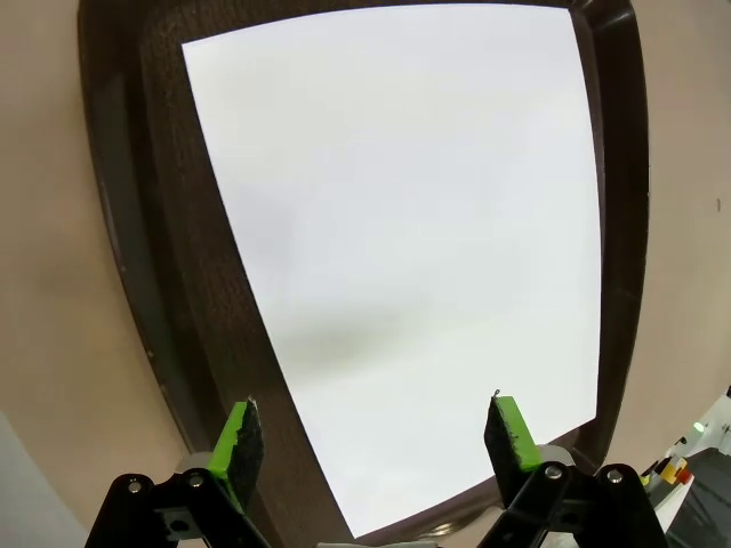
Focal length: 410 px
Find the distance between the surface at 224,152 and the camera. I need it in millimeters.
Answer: roughly 152 millimeters
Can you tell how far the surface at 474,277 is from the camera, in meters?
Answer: roughly 0.212 meters
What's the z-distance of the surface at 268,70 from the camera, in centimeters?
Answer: roughly 14.8 centimeters
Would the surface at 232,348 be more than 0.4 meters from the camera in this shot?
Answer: no
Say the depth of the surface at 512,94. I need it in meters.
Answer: roughly 0.188 meters
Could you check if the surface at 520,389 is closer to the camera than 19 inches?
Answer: yes
